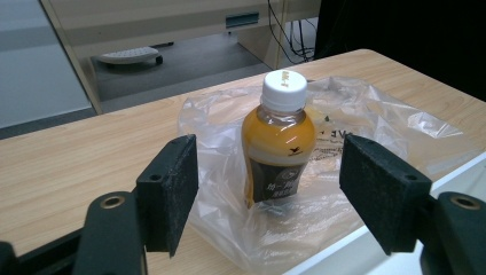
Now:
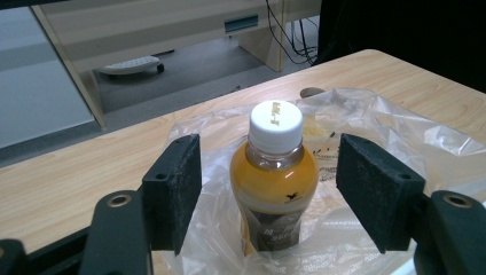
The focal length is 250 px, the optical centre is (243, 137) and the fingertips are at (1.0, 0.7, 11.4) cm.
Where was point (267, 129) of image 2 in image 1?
[278, 89]
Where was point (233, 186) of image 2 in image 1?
[243, 145]
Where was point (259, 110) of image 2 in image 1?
[271, 76]
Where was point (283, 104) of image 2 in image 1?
[291, 73]
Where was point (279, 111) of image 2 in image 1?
[288, 78]
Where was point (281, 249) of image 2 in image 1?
[282, 197]
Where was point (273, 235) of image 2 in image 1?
[275, 190]
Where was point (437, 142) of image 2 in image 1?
[418, 126]
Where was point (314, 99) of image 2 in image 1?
[313, 84]
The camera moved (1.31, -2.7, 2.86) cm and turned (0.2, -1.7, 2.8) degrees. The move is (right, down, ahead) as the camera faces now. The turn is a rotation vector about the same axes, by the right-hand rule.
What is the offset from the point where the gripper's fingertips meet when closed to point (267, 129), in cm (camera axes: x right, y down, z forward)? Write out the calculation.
In image 1: (278, 89)
Lens distortion: small
Without the rotation = (278, 89) rotated by (-0.2, 1.7, -2.8) degrees = (283, 88)
Disparity in y = 88 − 129 = -41 px
Pixels from centre = 88 − 137 = -49 px
Depth = (focal length × move down − pixels from centre × move ahead) ÷ disparity = (250 × (-2.7) − (-49) × 2.86) ÷ (-41) = (-675 − (-140.14)) ÷ (-41) = -534.86 ÷ (-41) = 13.0 cm
Right of the camera = (x − centre x) × depth ÷ focal length = (267 − 243) × 13.0 ÷ 250 = 1.2 cm
Down from the camera = (y − centre y) × depth ÷ focal length = (129 − 137) × 13.0 ÷ 250 = -0.4 cm
From the fingertips = (right, down, depth) − fingertips = (1.2, -0.4, 13.0) − (1.0, 0.7, 11.4) = (0.2, -1.1, 1.6) cm
Between the fingers? no
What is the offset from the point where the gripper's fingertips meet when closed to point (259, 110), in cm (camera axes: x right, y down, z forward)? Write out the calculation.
In image 1: (271, 76)
Lens distortion: small
Without the rotation = (271, 76) rotated by (-0.2, 1.7, -2.8) degrees = (276, 75)
Disparity in y = 75 − 110 = -35 px
Pixels from centre = 75 − 137 = -62 px
Depth = (focal length × move down − pixels from centre × move ahead) ÷ disparity = (250 × (-2.7) − (-62) × 2.86) ÷ (-35) = (-675 − (-177.32)) ÷ (-35) = -497.68 ÷ (-35) = 14.2 cm
Right of the camera = (x − centre x) × depth ÷ focal length = (259 − 243) × 14.2 ÷ 250 = 0.9 cm
Down from the camera = (y − centre y) × depth ÷ focal length = (110 − 137) × 14.2 ÷ 250 = -1.5 cm
From the fingertips = (right, down, depth) − fingertips = (0.9, -1.5, 14.2) − (1.0, 0.7, 11.4) = (-0.1, -2.2, 2.8) cm
Between the fingers? no
